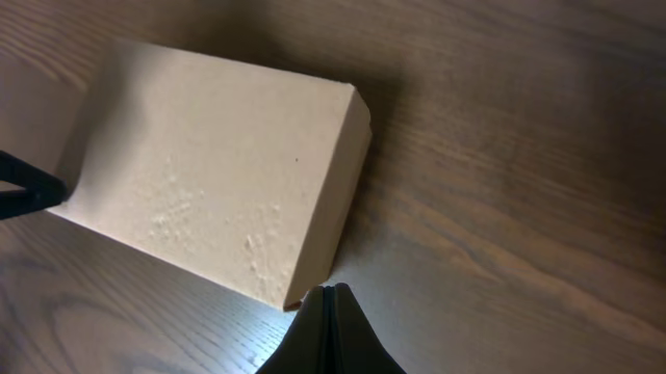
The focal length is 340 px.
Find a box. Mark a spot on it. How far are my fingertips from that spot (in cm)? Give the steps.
Where the fingertips would meet: pixel (329, 309), depth ≈ 9.5 cm
Box: pixel (225, 140), depth ≈ 21.0 cm
Forward = object depth - fingertip depth = 21.0 - 9.5 = 11.5 cm
Right of the fingertips ≈ -6.5 cm
Down from the fingertips ≈ -6.3 cm
Total distance = √(forward² + right² + down²) = √(11.5² + (-6.5)² + (-6.3)²) = 14.6 cm
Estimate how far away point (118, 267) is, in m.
0.334
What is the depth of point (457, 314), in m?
0.258
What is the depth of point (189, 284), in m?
0.314
